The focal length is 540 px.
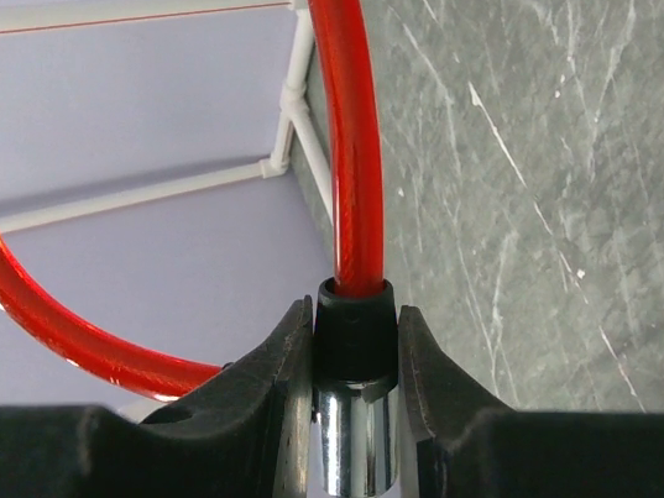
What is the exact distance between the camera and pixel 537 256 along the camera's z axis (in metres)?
0.395

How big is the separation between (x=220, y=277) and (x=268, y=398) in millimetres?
811

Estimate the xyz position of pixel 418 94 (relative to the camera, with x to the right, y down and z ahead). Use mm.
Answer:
(82, -145, 498)

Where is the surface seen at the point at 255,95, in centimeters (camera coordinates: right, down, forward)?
(-11.0, -22.5, 80.1)

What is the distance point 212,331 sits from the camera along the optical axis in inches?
32.94

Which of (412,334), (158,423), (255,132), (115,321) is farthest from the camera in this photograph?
(255,132)

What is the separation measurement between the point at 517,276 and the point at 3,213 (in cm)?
77.9

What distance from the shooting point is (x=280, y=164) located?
3.111 ft

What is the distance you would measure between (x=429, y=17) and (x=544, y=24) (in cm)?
14.2

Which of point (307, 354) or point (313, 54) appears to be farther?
point (313, 54)

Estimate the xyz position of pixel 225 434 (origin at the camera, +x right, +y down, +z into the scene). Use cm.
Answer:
(-1.2, 2.1, 6.2)

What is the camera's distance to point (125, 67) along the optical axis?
26.69 inches

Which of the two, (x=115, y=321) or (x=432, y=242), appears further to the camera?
(x=115, y=321)

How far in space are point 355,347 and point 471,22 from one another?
0.351 metres

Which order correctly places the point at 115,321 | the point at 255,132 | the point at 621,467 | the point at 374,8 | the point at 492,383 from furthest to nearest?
the point at 255,132 → the point at 115,321 → the point at 374,8 → the point at 492,383 → the point at 621,467

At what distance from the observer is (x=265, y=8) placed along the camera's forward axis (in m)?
0.618

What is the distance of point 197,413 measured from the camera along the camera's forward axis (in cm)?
7.5

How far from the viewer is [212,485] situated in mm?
56

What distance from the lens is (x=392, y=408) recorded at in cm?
13.5

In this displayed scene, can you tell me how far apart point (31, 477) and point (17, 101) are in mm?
761

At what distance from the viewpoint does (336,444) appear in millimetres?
135

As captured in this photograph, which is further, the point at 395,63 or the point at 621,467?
the point at 395,63

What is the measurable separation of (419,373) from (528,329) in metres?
0.366
